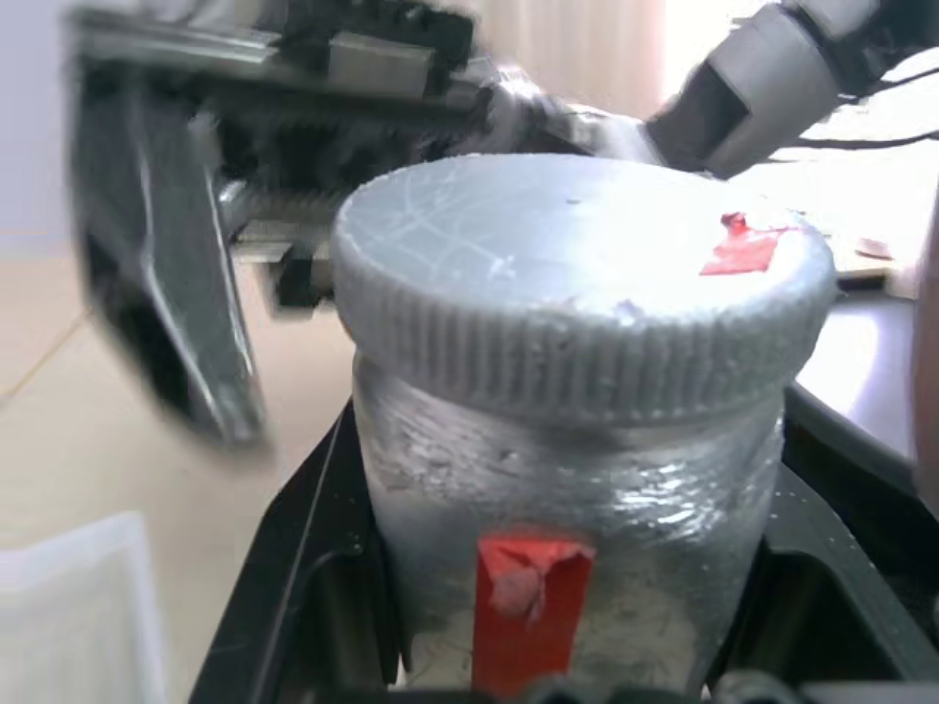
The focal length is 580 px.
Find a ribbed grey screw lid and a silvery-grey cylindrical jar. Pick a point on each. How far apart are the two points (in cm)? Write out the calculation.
Ribbed grey screw lid: at (546, 330), depth ≈ 4.9 cm
Silvery-grey cylindrical jar: at (506, 440), depth ≈ 5.2 cm
Offset across the image ≈ 1.0 cm
Depth offset = 5.2 − 4.9 = 0.3 cm
Total distance = √(offset across the image² + depth offset²) = √(1.0² + 0.3²) = 1.0 cm
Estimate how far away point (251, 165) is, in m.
0.095
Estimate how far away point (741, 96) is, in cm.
27.6
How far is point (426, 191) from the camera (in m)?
0.064
